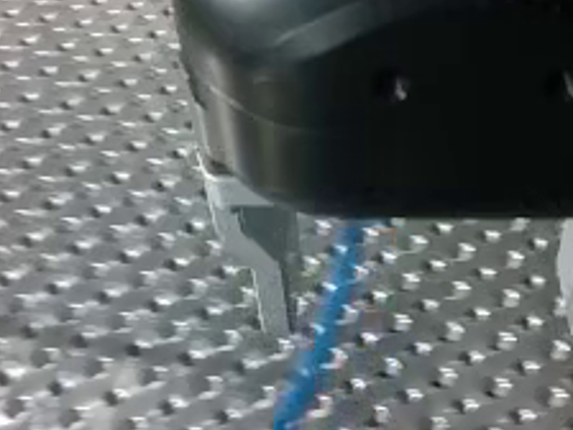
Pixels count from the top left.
- line length the point at (487, 305) to the point at (39, 415) (cm): 16.5
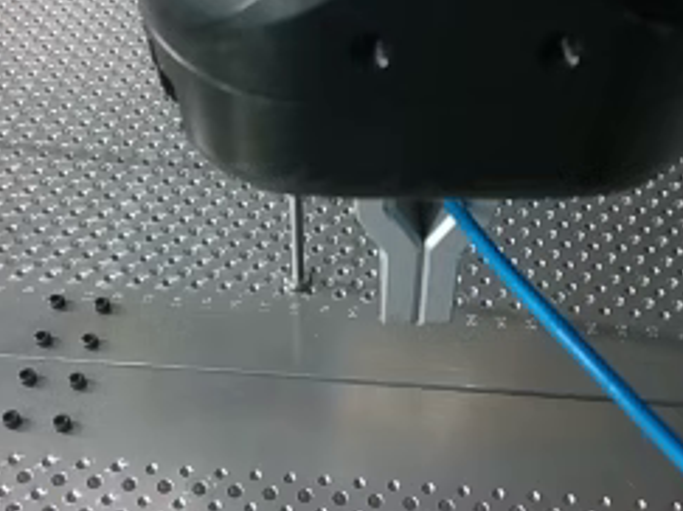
- line length the point at (147, 231) to the point at (217, 461) (cm): 19.6
